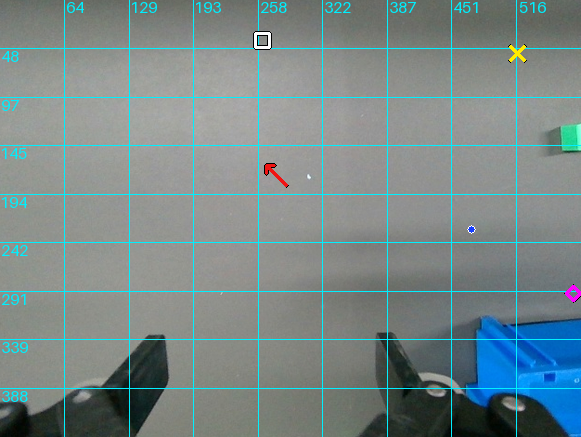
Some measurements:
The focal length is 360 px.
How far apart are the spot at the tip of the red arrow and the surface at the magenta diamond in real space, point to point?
509 mm.
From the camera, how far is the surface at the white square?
501 mm.
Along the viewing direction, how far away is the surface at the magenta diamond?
544 mm.
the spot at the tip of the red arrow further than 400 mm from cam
Yes.
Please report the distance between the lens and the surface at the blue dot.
534 mm.
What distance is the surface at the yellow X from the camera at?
493 mm.
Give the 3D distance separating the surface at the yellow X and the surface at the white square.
355 mm.
